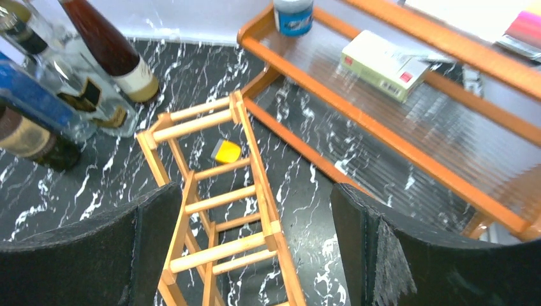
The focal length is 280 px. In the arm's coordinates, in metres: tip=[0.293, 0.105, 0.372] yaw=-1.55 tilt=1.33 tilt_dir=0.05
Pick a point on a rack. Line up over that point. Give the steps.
Rack: at (498, 188)
Going straight down, the gripper lands at: (278, 231)
Gap right in the picture ≈ 0.272 m
Gap up in the picture ≈ 0.062 m
Picture right, in the arm's axes = (cos(yaw), sin(yaw)) = (cos(-1.55), sin(-1.55)) = (0.021, -1.000)
Picture up, in the arm's axes = (-sin(yaw), cos(yaw)) = (1.000, 0.021)
Move = gap right × picture right + gap up × picture up = 0.272 × (0.021, -1.000) + 0.062 × (1.000, 0.021) = (0.068, -0.271) m
Target = tip + move = (0.293, 0.105) + (0.068, -0.271) = (0.361, -0.166) m
Distance to move = √(0.068² + (-0.271)²) = 0.279 m
Lined up before the move (within 0.02 m)? 0.279 ≥ 0.02, so no
